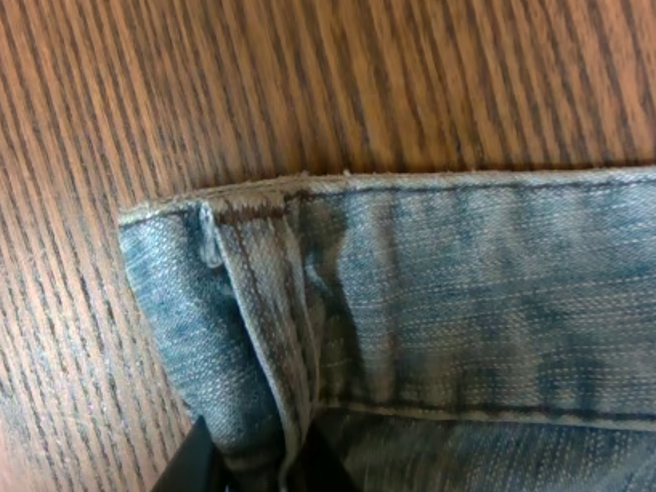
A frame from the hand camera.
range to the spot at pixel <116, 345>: 3.9 inches
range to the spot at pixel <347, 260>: 3.6 inches
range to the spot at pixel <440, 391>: 3.7 inches
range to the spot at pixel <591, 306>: 3.6 inches
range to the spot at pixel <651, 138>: 3.6 inches
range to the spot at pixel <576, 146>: 3.6 inches
